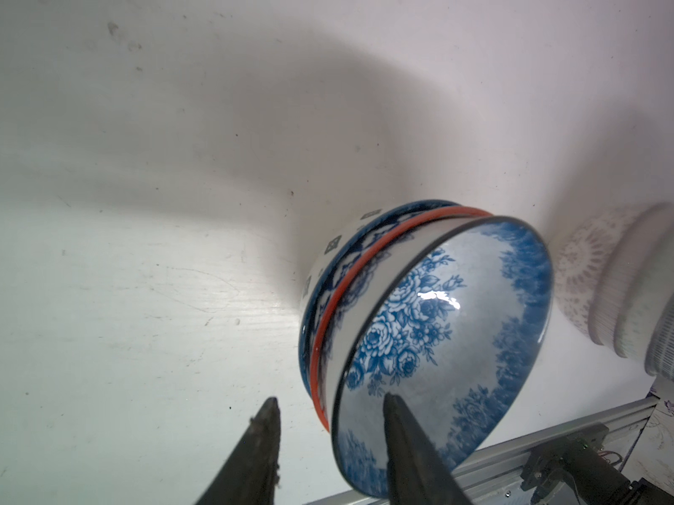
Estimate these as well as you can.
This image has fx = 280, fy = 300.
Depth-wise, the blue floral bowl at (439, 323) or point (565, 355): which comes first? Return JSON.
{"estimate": "blue floral bowl at (439, 323)"}
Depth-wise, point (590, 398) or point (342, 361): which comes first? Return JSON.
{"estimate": "point (342, 361)"}
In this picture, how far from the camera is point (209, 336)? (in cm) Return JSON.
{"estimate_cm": 16.2}
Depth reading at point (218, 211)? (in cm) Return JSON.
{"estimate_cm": 14.3}
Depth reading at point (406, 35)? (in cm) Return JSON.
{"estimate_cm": 15.0}
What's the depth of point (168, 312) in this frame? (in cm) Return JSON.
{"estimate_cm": 14.9}
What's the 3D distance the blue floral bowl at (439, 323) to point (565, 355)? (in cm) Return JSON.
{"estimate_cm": 29.3}
